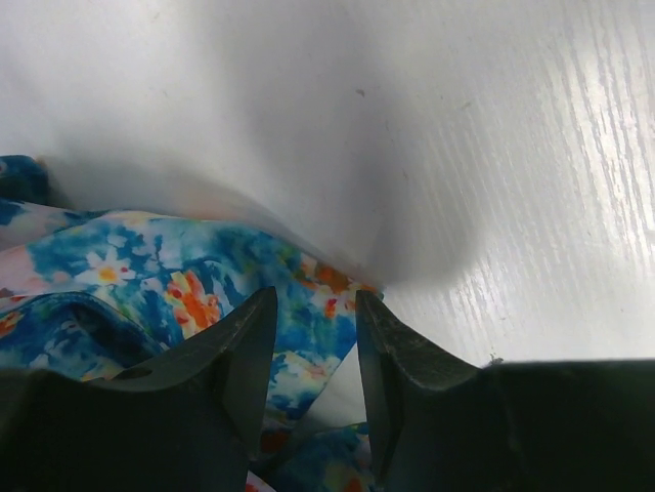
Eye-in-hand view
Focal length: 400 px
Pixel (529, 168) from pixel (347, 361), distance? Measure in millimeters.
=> 103 mm.
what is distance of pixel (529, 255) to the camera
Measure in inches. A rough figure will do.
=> 5 in.
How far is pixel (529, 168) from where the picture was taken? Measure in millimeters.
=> 121 mm.
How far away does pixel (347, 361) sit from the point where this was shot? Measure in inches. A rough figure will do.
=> 7 in.
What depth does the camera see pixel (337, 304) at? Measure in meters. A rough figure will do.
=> 0.16 m.
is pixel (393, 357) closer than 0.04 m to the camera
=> Nope.
